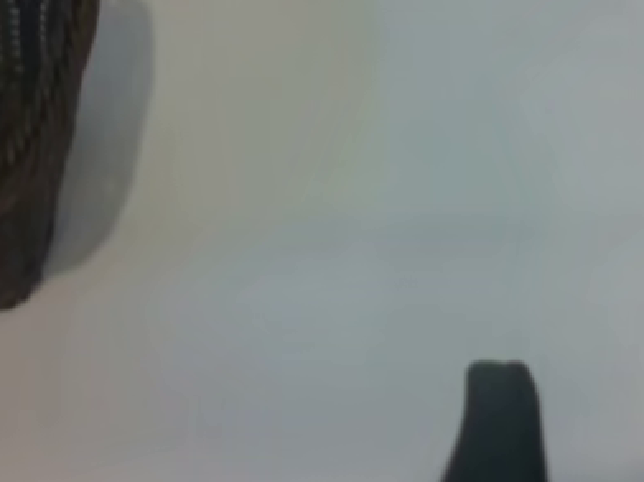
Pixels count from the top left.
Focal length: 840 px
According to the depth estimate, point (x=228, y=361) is 0.398 m from the camera.
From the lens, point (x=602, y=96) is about 0.474 m away.
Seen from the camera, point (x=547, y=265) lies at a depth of 0.415 m.
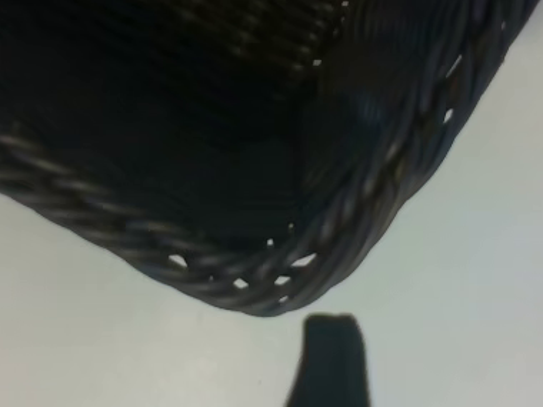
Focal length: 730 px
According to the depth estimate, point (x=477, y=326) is 0.261 m from the camera.
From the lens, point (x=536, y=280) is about 0.257 m away.
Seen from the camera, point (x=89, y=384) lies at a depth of 0.276 m.
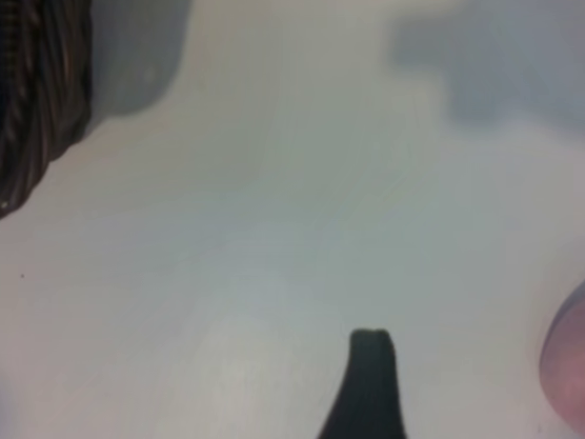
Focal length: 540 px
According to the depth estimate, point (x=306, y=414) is 0.265 m from the camera.
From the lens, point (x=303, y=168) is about 0.250 m away.
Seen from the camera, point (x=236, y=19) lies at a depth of 0.240 m.
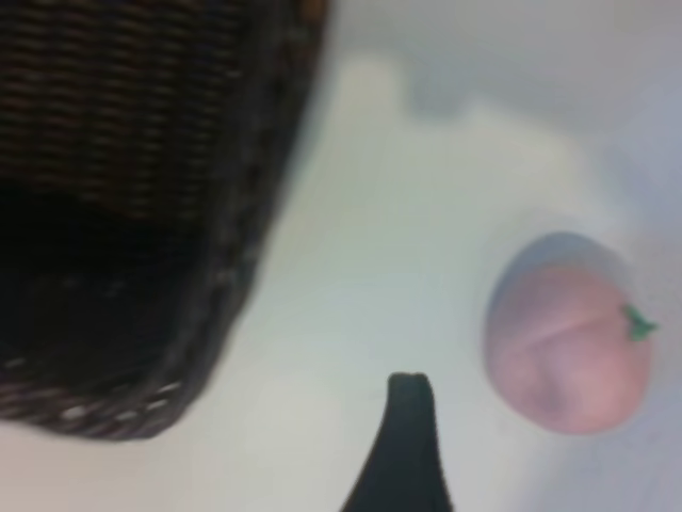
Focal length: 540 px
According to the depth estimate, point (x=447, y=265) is 0.245 m from the camera.
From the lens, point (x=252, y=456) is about 0.259 m away.
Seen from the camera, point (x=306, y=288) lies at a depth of 0.247 m.
